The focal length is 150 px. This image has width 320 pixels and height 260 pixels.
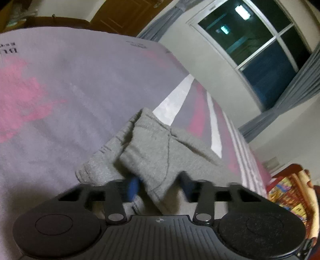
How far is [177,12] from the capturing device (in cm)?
115.8

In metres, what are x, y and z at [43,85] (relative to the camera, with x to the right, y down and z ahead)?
(-0.139, -0.063, 0.128)

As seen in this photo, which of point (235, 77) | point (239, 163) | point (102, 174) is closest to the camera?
point (102, 174)

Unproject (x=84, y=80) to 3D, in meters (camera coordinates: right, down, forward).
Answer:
(-0.110, -0.083, 0.183)

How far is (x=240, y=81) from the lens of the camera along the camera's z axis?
1531 mm

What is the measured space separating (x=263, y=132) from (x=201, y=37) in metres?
1.493

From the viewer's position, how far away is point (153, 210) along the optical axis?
0.126 meters

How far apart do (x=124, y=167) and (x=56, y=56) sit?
199mm

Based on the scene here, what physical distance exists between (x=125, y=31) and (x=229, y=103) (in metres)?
1.549

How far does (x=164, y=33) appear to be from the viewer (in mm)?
1353

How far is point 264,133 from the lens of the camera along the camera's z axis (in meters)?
1.738

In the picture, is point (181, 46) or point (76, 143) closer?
point (76, 143)

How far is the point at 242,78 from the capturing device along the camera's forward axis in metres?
1.507

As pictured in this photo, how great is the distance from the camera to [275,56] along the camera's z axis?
1242 mm

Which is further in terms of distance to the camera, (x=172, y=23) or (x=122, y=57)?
(x=172, y=23)

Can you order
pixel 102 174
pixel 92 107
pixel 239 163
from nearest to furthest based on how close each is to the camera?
pixel 102 174
pixel 92 107
pixel 239 163

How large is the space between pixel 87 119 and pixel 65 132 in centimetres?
3.3

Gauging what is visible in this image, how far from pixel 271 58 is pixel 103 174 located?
2.131 metres

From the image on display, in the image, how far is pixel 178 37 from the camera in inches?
55.25

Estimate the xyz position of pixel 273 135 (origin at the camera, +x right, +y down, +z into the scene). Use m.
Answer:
(1.651, -0.029, 1.716)

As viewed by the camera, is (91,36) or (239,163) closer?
(91,36)

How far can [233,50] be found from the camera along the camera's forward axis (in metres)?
1.398

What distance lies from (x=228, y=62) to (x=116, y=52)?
5.381 feet
